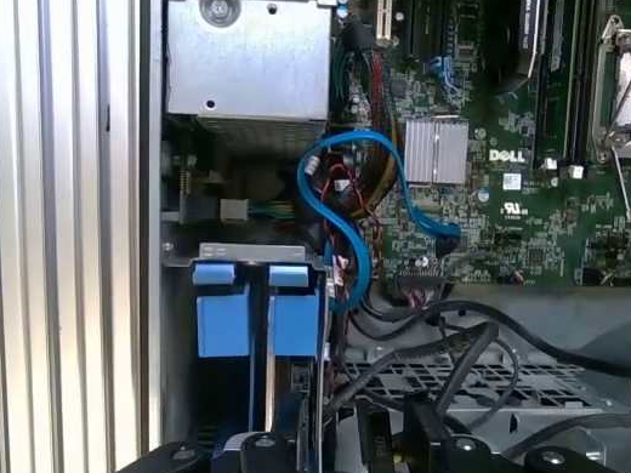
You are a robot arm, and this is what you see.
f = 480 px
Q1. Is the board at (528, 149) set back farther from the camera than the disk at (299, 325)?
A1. yes

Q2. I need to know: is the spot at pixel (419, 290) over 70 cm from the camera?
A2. no

